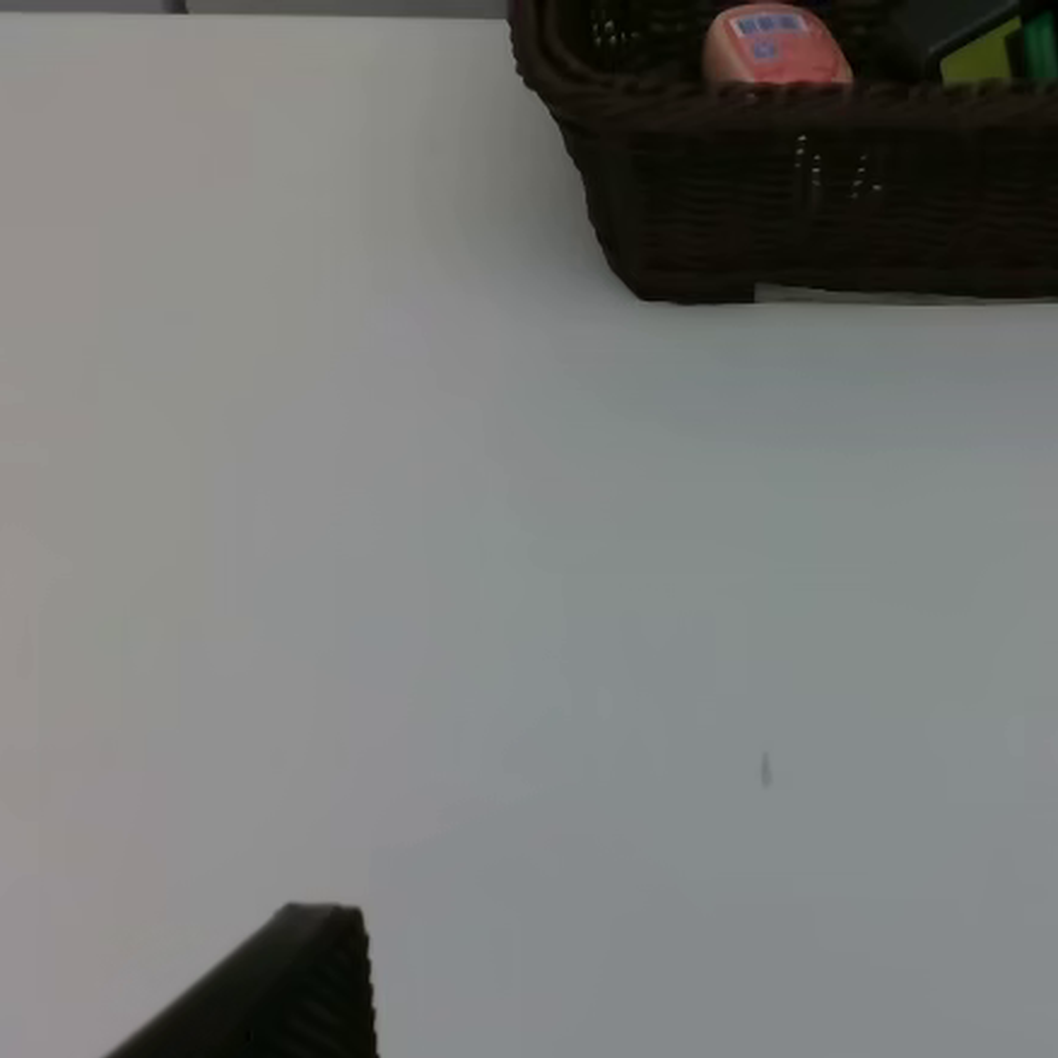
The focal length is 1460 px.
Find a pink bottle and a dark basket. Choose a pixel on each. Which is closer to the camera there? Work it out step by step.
Pink bottle: at (755, 42), depth ≈ 55.9 cm
Dark basket: at (868, 186), depth ≈ 50.1 cm
Comparison: 50.1 < 55.9
Closer to the camera: dark basket
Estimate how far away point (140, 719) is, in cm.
43.2
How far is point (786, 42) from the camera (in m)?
0.561
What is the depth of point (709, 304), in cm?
55.0
